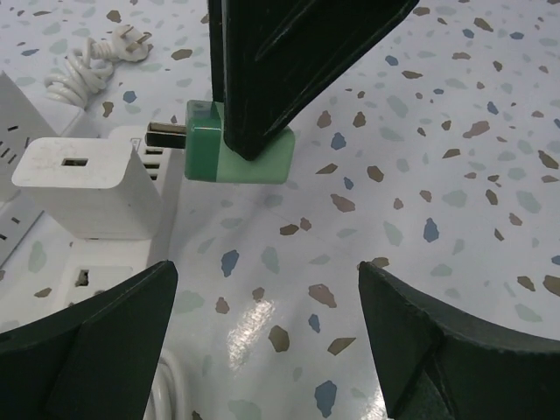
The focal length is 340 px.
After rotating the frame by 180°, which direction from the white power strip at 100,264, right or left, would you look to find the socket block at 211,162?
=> left
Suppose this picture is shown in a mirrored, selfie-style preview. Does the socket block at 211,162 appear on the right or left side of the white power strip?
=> left
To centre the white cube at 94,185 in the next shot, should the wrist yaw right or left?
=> left
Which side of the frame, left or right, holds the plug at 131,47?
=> left
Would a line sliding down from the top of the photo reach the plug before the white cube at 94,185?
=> yes
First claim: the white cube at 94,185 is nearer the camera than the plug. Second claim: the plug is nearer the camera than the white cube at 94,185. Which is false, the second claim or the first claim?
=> the second claim
